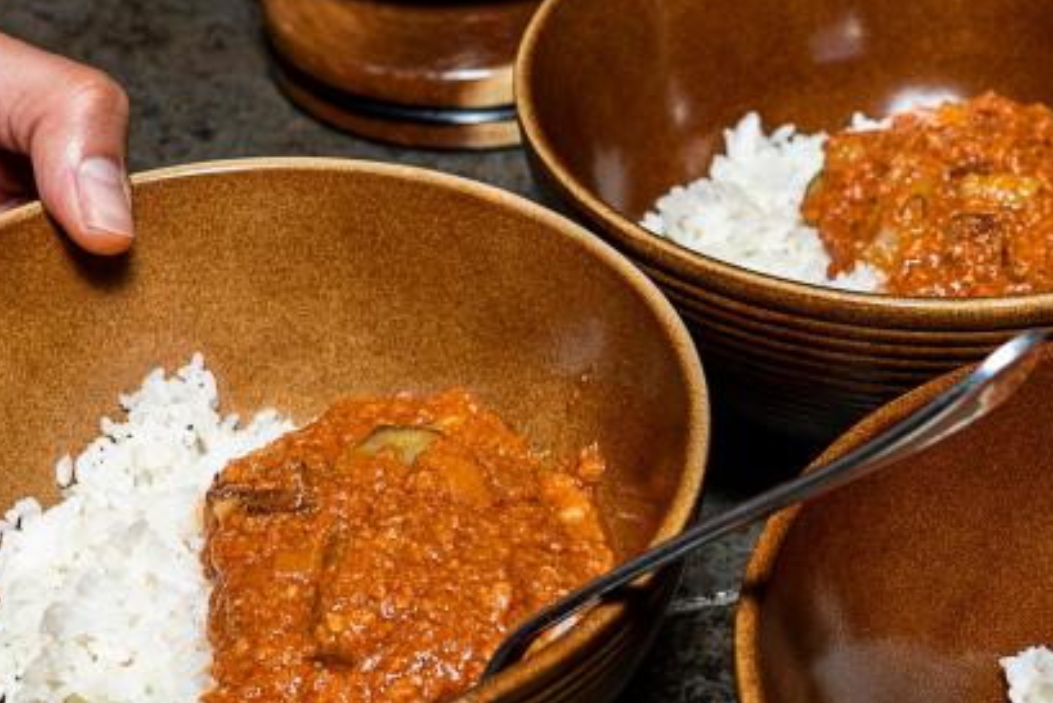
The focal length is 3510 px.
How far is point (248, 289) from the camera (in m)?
0.697
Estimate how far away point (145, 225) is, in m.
0.687
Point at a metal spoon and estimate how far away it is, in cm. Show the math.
Position in the image: (804, 487)
Endpoints: (480, 673), (1041, 343)
Apparent size = √((1041 − 480)² + (673 − 343)²) = 651 px
Physical size ≈ 10.7 cm
Depth = focal length × physical size ÷ apparent size = 3510 × 10.7 ÷ 651 = 57.7 cm
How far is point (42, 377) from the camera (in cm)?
68.0
